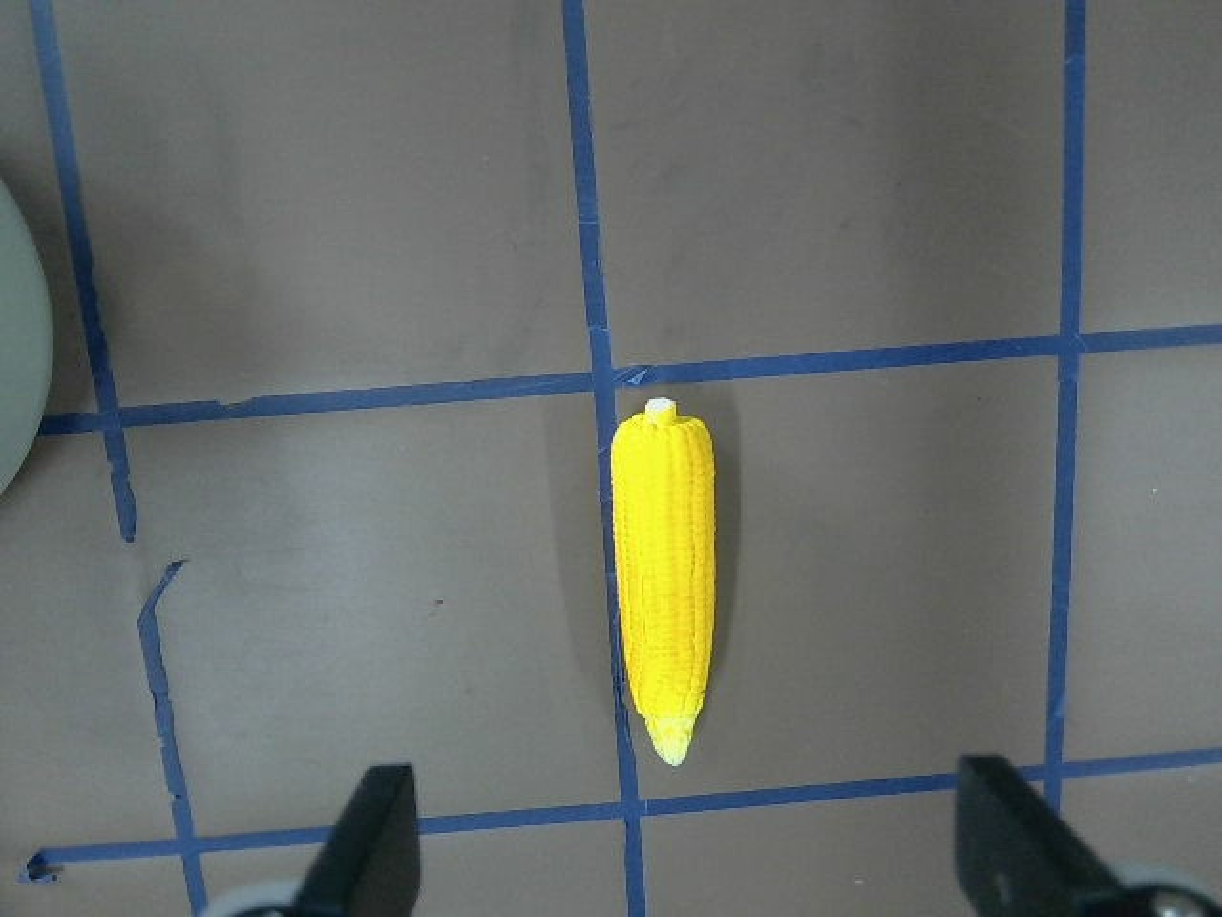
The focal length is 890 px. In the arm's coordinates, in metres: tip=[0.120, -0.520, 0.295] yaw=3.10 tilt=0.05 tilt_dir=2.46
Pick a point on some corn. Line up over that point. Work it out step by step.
Corn: pixel (659, 447)
Going straight down, the gripper lands at: (623, 512)
Gap right in the picture ≈ 0.018 m
Gap up in the picture ≈ 0.031 m
Picture right, in the arm's axes = (cos(yaw), sin(yaw)) = (cos(3.10), sin(3.10)) = (-0.999, 0.042)
Picture up, in the arm's axes = (-sin(yaw), cos(yaw)) = (-0.042, -0.999)
Move = gap right · picture right + gap up · picture up = 0.018 · (-0.999, 0.042) + 0.031 · (-0.042, -0.999) = (-0.019, -0.030) m
New position = tip + move = (0.120, -0.520) + (-0.019, -0.030) = (0.101, -0.550) m
Distance to move = √((-0.019)² + (-0.030)²) = 0.036 m
Lined up before moving (within 0.02 m)? 0.036 ≥ 0.02, so no
